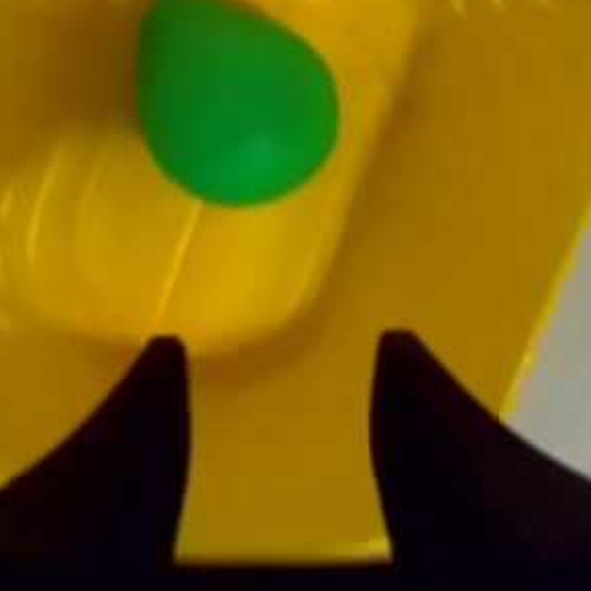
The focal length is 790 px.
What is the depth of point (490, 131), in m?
0.262
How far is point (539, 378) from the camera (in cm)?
33.6
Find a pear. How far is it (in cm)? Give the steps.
Pixel: (235, 82)
Edge pixels: (189, 190), (262, 15)
Apparent span = √((262 - 189)² + (190 - 15)²) = 190 px
Actual span ≈ 6.3 cm
Depth = focal length × actual span / apparent span = 790 × 6.3 / 190 = 26.2 cm
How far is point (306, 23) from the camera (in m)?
0.296
